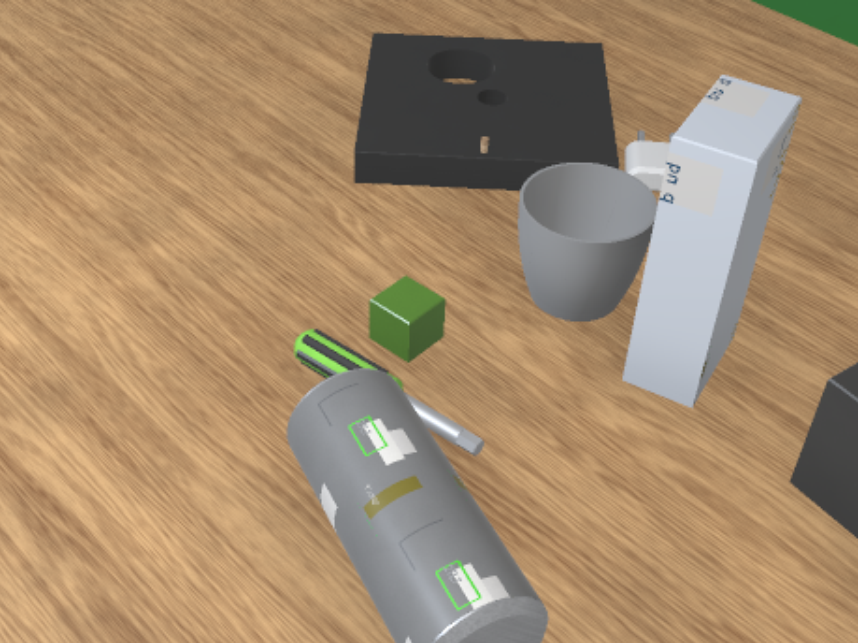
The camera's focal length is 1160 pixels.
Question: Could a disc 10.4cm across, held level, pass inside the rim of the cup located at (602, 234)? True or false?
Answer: False.

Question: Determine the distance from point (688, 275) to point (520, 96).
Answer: 24.6cm.

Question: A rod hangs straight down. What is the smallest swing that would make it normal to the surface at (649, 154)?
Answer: 1°.

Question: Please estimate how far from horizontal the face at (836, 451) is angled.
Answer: 90°.

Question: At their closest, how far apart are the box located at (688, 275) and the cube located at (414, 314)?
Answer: 8.9cm.

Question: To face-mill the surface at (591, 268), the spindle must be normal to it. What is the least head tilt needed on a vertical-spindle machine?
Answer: 85°.

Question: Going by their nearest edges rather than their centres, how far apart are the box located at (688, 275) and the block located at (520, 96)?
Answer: 10.3cm.

